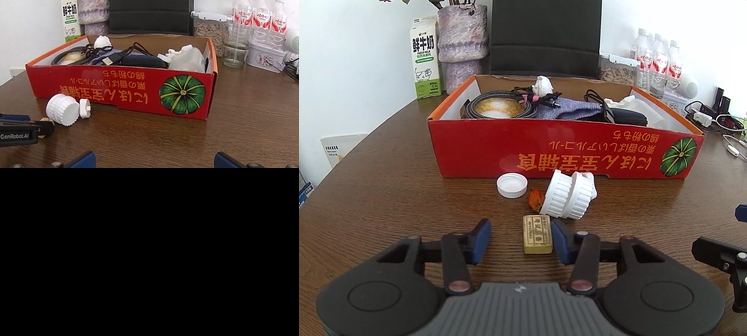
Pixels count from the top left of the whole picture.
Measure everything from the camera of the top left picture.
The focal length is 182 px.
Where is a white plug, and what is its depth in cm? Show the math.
Pixel: (85, 108)
Endpoints: (84, 98), (85, 118)
Span in the image = √((85 - 84)² + (118 - 98)²) = 20 px
Physical span ≈ 2.8 cm
Distance from the camera = focal length · physical span / span in the image = 182 · 2.8 / 20 = 25.5 cm
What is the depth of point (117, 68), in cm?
22.9
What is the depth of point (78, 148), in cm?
20.3
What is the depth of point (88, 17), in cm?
51.4
